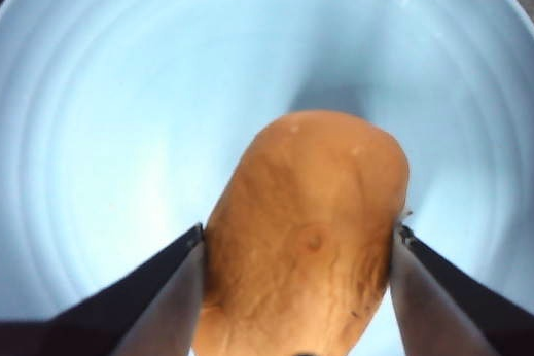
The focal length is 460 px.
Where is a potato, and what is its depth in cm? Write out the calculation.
Pixel: (300, 225)
Edge pixels: (205, 237), (387, 275)
Size in pixels = √((387 - 205)² + (275 - 237)²) = 186 px
Actual size ≈ 4.9 cm
Distance = focal length · actual size / size in pixels = 460 · 4.9 / 186 = 12.1 cm
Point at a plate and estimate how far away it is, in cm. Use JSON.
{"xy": [177, 24], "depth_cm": 16.1}
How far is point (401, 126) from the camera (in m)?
0.160
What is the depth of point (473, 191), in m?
0.160
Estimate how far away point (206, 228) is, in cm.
12.4
